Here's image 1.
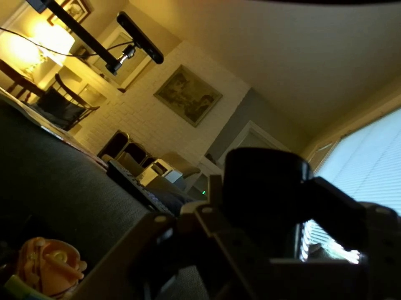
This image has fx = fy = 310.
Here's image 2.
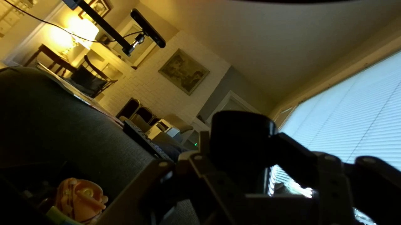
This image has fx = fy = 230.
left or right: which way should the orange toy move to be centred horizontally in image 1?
Right

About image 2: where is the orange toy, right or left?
Left

